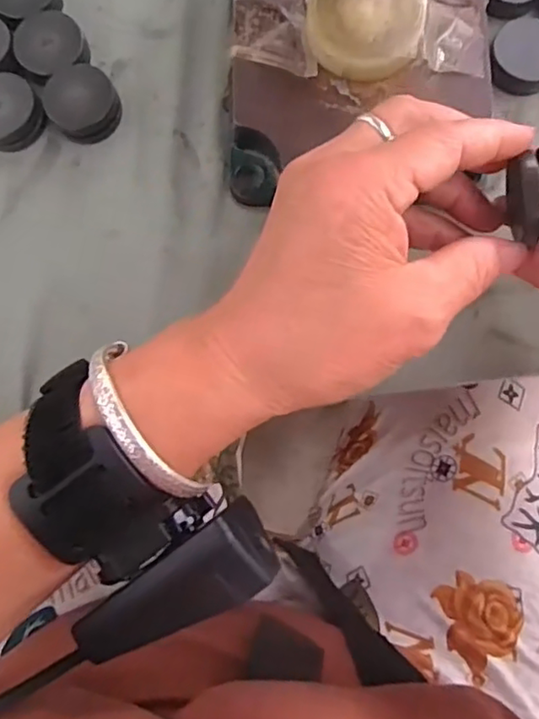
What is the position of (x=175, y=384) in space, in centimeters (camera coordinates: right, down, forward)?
(-2.9, 0.7, 18.7)

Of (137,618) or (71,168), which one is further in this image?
(71,168)

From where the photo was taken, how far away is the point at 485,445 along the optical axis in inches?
13.44

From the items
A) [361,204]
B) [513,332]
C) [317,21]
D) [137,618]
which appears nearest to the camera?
[361,204]

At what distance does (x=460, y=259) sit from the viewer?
19.6cm

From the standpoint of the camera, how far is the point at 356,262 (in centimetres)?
17.2

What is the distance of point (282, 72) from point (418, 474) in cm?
22.8

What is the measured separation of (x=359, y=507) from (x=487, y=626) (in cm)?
9.0

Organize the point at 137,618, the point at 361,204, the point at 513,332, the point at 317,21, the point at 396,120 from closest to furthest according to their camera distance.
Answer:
the point at 361,204, the point at 396,120, the point at 137,618, the point at 317,21, the point at 513,332

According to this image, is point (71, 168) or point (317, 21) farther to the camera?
point (71, 168)

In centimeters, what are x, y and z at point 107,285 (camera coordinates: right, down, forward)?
(-7.4, -3.5, 27.3)

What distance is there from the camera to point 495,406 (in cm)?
34.3

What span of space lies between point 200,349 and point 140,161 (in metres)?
0.14

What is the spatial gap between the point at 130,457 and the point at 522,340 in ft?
0.58

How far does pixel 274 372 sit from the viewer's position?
18.6 centimetres

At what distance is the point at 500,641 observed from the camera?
333mm

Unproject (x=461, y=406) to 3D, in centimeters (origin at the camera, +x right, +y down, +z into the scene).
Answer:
(10.8, 2.4, 34.6)

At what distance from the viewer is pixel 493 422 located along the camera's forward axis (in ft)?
1.12

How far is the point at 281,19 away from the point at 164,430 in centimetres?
18.7

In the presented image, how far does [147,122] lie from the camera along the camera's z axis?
28.2cm

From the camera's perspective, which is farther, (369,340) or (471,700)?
(471,700)

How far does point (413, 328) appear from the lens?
0.18 m

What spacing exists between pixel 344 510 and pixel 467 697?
140mm
